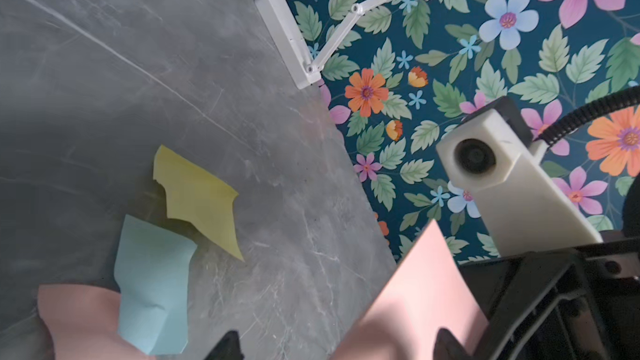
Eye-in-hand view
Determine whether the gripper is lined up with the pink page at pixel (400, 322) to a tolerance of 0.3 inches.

no

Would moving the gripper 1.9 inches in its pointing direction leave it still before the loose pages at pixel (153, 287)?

yes

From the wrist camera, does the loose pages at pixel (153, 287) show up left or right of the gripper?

left

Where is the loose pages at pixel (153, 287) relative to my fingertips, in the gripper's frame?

4.7 inches left / 2.5 inches down / 3.2 inches forward

